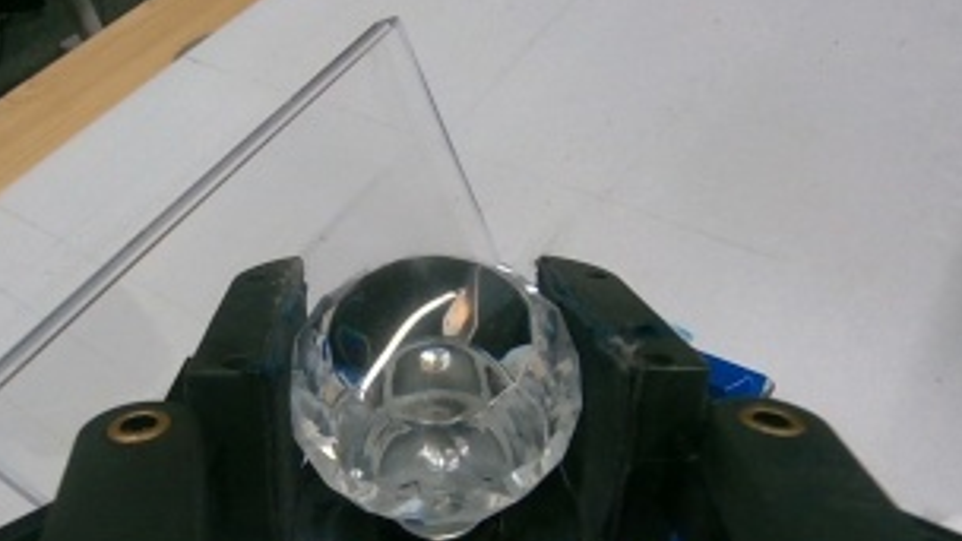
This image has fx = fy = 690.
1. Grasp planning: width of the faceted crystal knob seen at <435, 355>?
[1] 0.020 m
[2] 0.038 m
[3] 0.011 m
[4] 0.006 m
[2] 0.038 m
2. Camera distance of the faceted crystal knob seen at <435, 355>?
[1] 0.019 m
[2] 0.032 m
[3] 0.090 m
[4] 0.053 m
[3] 0.090 m
